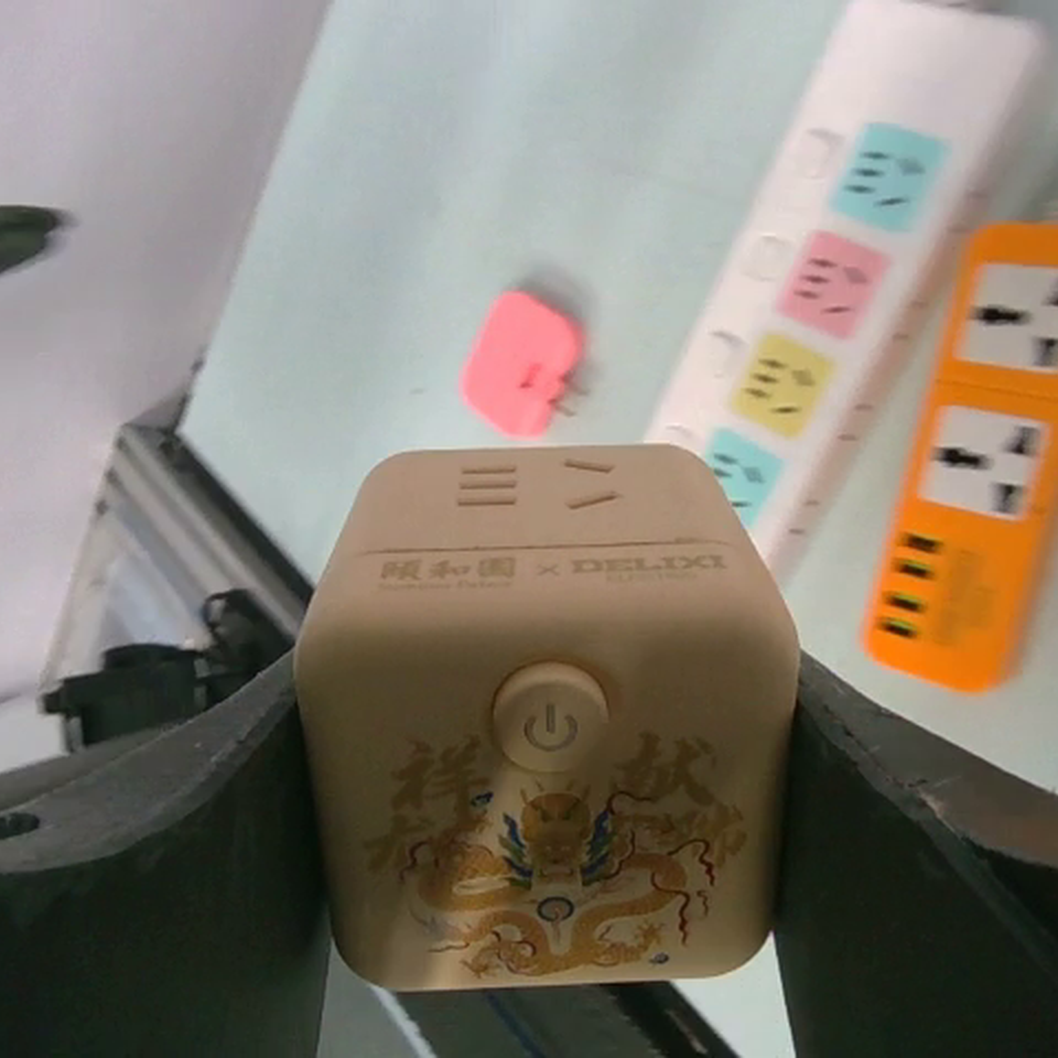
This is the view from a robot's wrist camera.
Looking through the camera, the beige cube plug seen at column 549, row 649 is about 0.10m away.
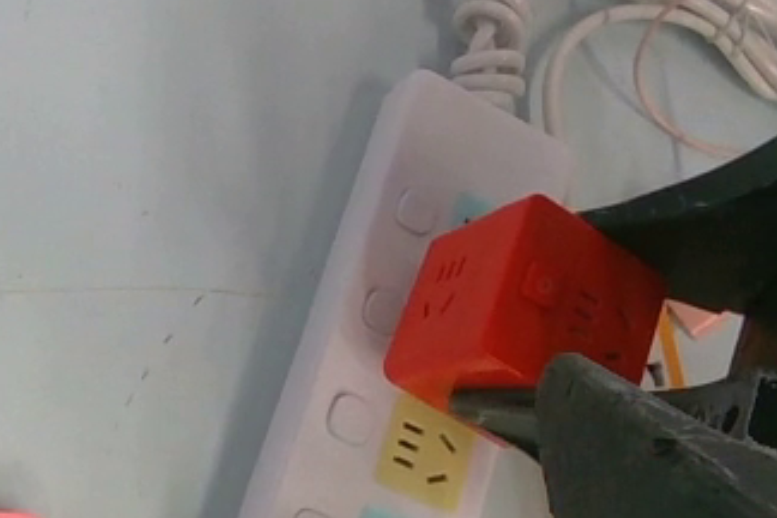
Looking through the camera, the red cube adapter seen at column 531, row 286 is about 0.31m away.
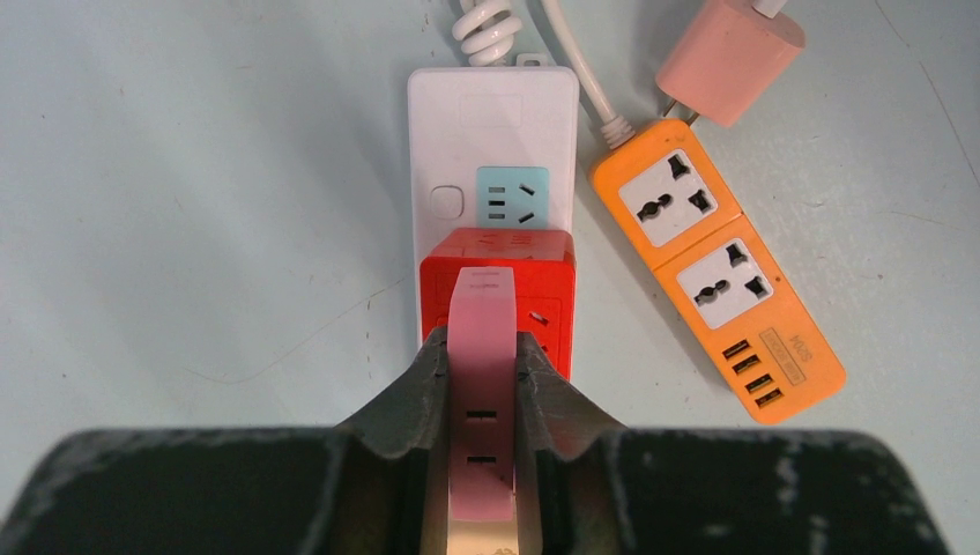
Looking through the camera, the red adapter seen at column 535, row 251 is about 0.19m away.
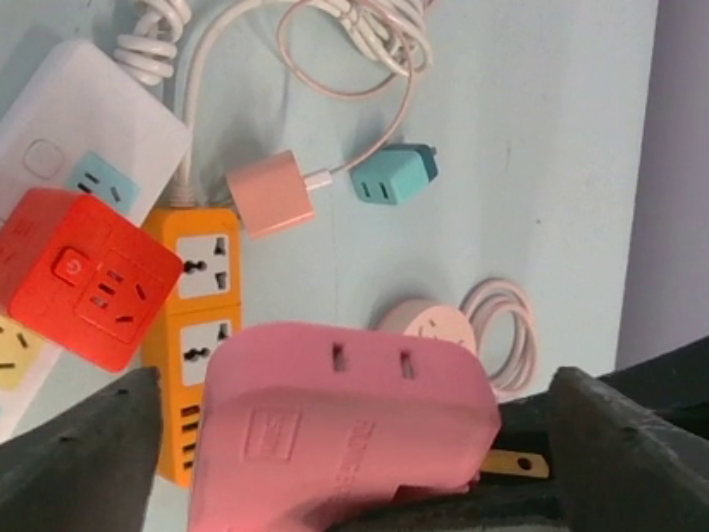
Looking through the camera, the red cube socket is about 0.30m away.
